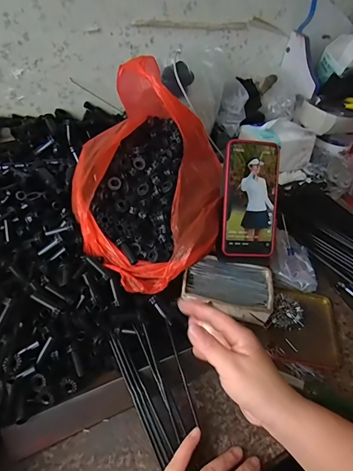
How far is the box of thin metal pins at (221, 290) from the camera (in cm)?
49.7
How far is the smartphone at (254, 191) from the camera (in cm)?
48.9
